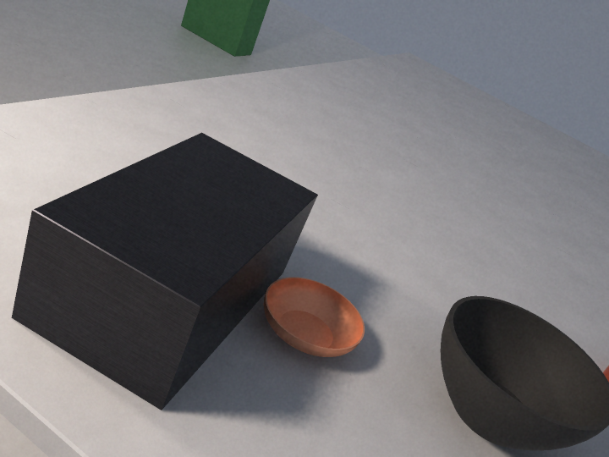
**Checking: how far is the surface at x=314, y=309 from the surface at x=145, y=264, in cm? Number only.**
25.1

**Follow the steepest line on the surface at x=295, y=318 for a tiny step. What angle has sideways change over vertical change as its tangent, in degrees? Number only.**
90

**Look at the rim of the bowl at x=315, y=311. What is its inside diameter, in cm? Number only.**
10.2

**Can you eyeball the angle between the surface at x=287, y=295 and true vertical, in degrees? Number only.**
51

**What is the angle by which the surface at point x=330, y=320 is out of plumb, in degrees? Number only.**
64

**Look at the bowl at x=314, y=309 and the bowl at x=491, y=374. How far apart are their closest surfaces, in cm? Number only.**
7.4

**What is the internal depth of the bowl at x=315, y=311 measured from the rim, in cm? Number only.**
2.5

